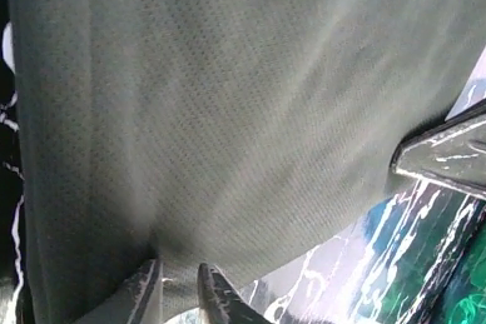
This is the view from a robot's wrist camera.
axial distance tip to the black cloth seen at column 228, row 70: 3.1 cm
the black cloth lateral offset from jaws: right by 1.4 cm
